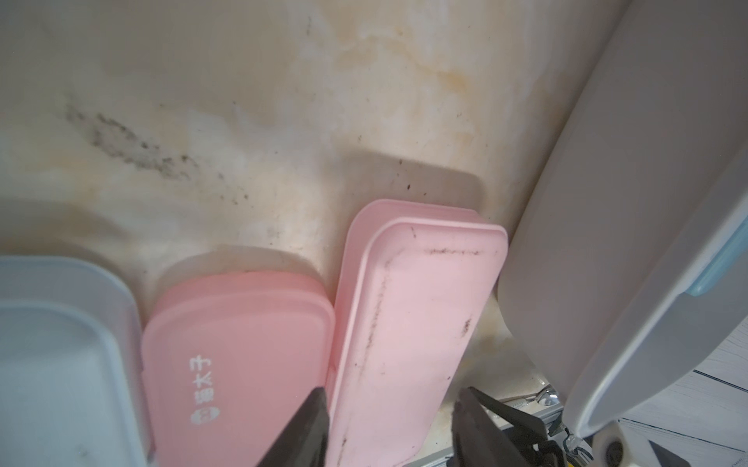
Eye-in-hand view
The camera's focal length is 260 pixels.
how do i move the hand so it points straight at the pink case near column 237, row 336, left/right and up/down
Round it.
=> 6 centimeters to the left, 1 centimeter up
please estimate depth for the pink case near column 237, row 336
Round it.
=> 11 centimeters
